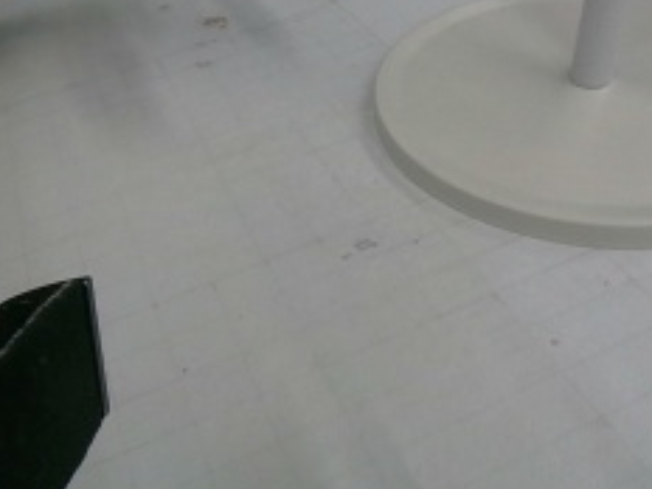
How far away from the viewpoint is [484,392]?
20.1 cm

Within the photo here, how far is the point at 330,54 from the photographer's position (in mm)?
372

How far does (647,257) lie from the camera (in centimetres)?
23.5

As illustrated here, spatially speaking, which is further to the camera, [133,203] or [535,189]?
[133,203]

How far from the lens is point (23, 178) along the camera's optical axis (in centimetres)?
31.5

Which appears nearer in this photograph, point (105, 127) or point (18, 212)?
point (18, 212)

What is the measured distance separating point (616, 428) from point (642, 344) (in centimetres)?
3.6

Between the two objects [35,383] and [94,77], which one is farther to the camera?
[94,77]

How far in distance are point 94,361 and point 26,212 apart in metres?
0.240

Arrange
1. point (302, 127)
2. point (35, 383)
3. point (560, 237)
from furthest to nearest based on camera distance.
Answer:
1. point (302, 127)
2. point (560, 237)
3. point (35, 383)

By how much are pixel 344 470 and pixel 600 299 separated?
0.113 m

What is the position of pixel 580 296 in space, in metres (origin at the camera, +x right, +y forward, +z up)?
(0.094, 0.225, -0.019)

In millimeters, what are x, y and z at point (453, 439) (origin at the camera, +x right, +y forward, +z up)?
(40, 189, -61)

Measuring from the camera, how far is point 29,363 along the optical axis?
71 millimetres

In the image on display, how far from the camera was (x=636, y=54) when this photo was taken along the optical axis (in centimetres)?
31.8

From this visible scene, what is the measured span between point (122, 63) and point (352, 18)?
0.493ft

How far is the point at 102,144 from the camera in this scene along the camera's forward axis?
0.330 meters

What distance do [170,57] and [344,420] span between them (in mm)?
281

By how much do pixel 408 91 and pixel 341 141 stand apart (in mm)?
44

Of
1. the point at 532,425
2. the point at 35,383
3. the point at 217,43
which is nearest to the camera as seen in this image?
the point at 35,383

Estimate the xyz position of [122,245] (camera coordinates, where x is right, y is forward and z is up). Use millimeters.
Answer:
(-90, 270, -1)

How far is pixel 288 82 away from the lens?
353 millimetres

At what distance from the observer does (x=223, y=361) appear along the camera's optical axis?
0.220 m
